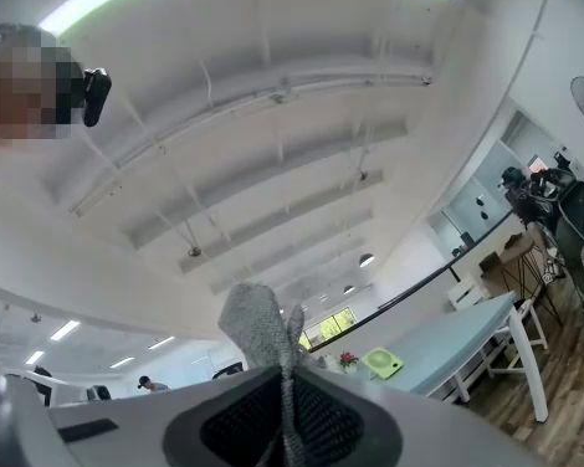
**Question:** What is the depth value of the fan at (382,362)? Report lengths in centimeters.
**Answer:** 67.2 cm.

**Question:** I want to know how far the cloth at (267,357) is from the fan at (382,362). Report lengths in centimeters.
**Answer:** 86.2 cm.

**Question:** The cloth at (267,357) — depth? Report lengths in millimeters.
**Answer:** 102 mm.

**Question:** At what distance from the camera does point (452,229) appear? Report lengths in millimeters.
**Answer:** 4465 mm.

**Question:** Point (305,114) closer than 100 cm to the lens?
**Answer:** No.

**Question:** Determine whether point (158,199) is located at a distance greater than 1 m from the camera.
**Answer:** Yes.

